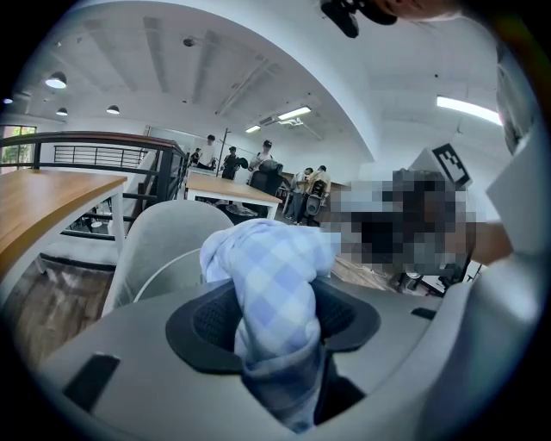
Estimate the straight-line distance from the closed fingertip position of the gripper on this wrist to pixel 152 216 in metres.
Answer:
0.29

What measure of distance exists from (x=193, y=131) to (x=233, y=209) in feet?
19.84

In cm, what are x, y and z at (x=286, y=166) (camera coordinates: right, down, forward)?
(50.4, -207.4, 512.0)

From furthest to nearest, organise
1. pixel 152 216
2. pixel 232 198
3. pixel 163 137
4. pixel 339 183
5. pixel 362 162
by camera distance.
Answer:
pixel 163 137 > pixel 339 183 > pixel 362 162 > pixel 232 198 > pixel 152 216

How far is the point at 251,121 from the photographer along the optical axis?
5.14 m

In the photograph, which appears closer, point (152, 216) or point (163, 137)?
point (152, 216)

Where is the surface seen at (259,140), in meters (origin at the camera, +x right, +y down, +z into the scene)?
(-0.732, -3.882, 6.033)

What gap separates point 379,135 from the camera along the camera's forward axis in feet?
7.36

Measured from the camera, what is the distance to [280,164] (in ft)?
5.28

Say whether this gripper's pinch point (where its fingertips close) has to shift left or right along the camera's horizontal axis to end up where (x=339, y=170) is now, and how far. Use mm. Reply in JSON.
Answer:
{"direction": "right", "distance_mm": 1877}

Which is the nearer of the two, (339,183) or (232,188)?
(232,188)

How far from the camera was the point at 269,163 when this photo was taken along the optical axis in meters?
1.61

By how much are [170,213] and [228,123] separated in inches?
278.36

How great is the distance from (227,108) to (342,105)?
5.21 meters

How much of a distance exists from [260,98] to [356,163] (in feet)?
11.87

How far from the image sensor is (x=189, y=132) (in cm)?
469.0

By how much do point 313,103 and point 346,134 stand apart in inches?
53.75

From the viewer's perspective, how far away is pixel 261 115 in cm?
452.9

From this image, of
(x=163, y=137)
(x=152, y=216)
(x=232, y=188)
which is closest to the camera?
(x=152, y=216)

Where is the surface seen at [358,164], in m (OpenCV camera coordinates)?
(2.234, -1.378, 2.943)

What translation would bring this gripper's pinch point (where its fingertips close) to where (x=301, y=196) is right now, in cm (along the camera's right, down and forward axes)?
(75.8, -61.3, 339.8)

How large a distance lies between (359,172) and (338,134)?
1520 mm

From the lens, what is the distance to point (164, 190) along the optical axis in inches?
28.23

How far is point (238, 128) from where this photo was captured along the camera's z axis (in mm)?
5412

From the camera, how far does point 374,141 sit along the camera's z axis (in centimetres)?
216.6

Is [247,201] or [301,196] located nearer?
[247,201]
